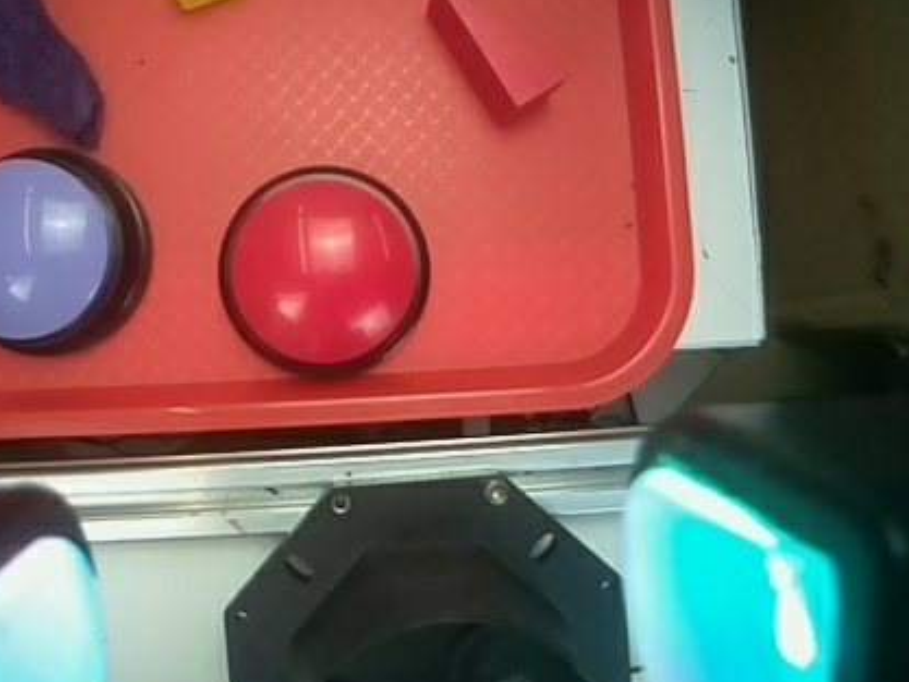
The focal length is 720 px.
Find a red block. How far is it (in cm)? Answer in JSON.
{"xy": [493, 51], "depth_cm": 29.5}
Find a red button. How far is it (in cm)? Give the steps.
Pixel: (323, 264)
Edge pixels: (221, 272), (428, 272)
Apparent size = 428 - 221 = 207 px
Actual size ≈ 8.5 cm
Depth = focal length * actual size / apparent size = 720 * 8.5 / 207 = 29.6 cm
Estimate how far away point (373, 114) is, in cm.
31.9
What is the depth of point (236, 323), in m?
0.296
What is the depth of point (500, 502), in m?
0.282
